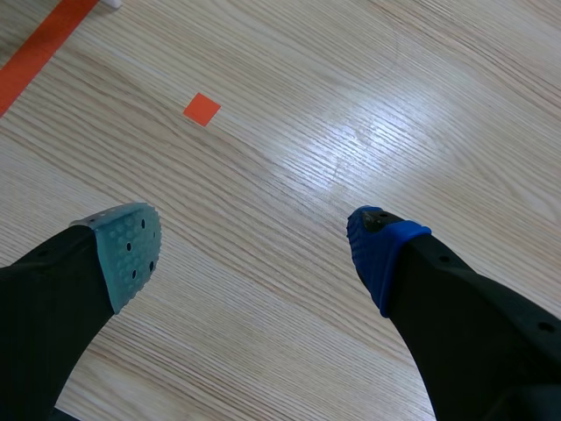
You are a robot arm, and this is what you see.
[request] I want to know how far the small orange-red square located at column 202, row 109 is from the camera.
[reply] 252 millimetres
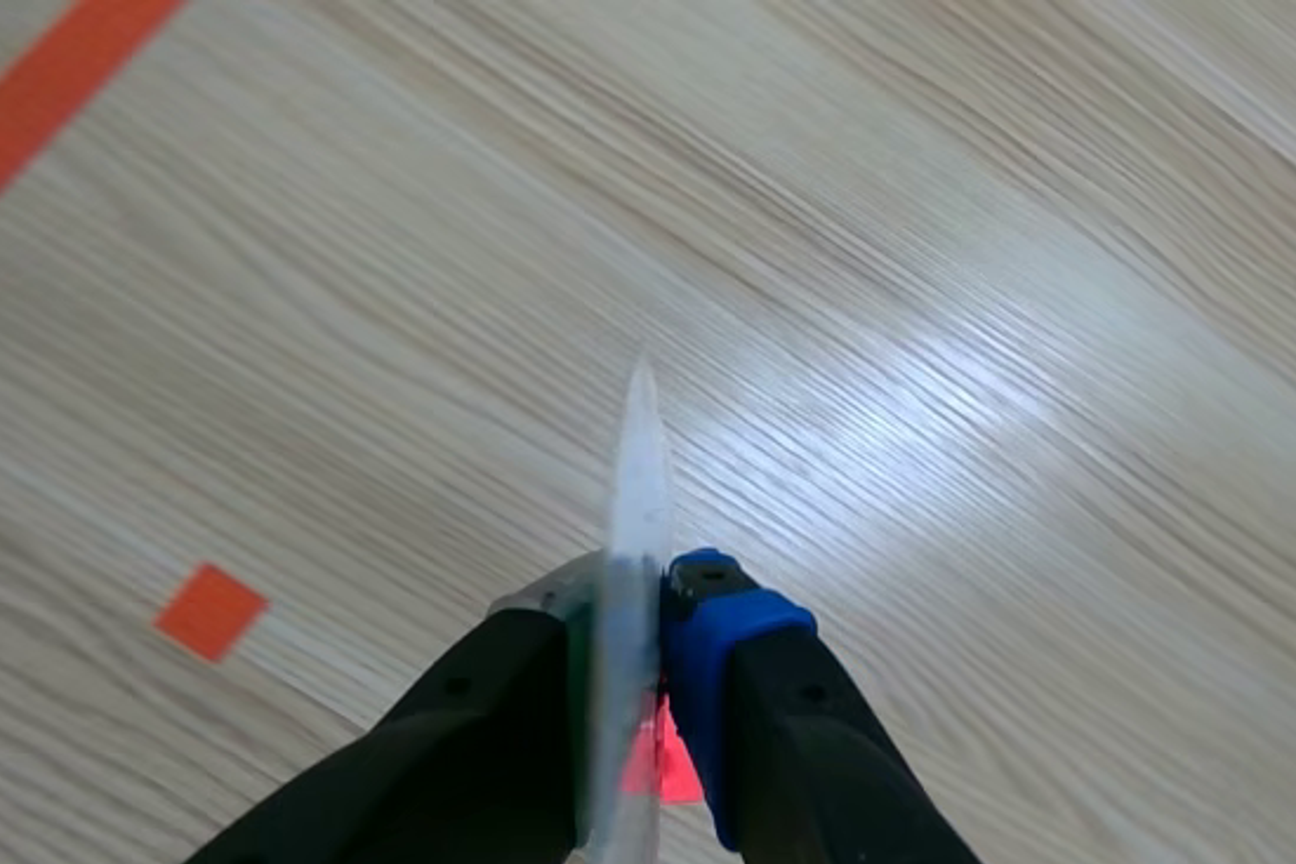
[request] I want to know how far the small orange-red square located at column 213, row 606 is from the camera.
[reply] 235 millimetres
